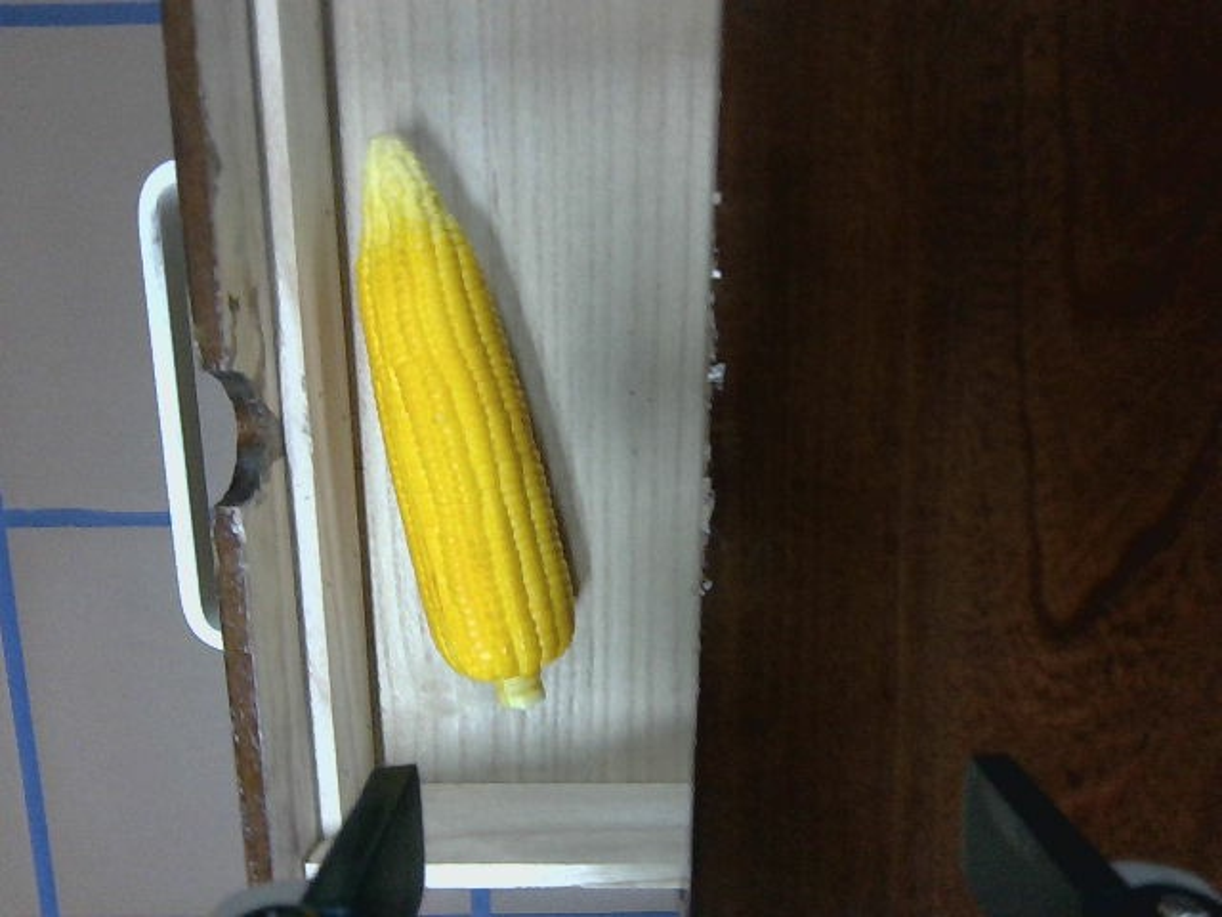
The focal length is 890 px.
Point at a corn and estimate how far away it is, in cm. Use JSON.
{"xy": [468, 476], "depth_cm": 28.2}
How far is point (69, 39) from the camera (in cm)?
41.1
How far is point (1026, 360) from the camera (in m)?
0.23
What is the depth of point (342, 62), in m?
0.28
